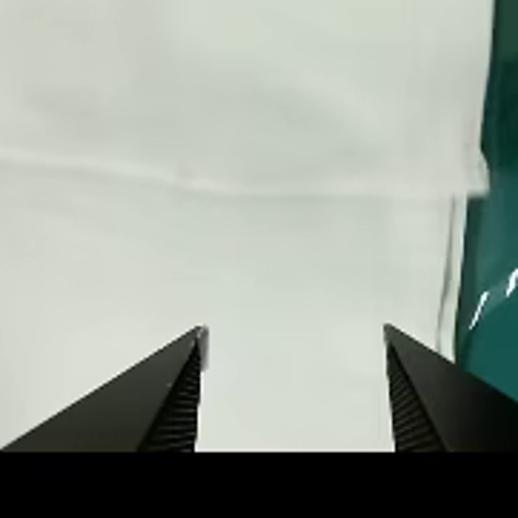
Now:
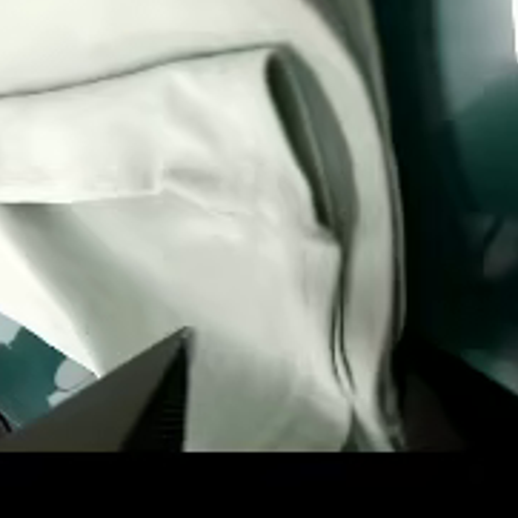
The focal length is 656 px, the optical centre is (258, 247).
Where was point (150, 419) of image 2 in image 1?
on the gripper
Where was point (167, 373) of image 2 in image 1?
on the gripper
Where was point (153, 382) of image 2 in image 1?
on the gripper
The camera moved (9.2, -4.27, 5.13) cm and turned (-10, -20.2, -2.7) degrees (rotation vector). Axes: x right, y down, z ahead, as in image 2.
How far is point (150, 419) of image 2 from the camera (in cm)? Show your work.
In image 1: it moves with the camera, so can't triangulate
Depth by eye ≈ 12.8 cm
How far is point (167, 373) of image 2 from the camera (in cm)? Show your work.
In image 1: it moves with the camera, so can't triangulate
Depth by eye ≈ 13.8 cm
